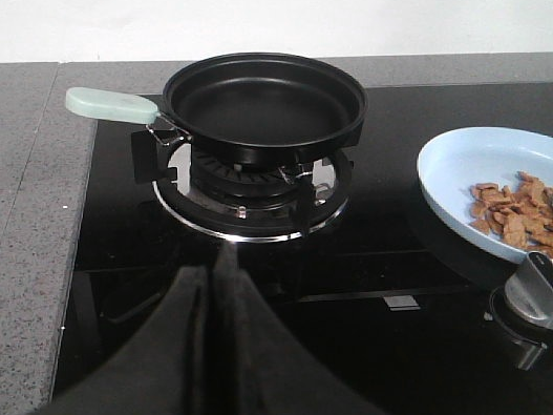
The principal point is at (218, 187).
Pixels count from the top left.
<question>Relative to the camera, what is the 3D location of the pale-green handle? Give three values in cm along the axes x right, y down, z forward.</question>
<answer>(-7.6, -5.5, 34.4)</answer>
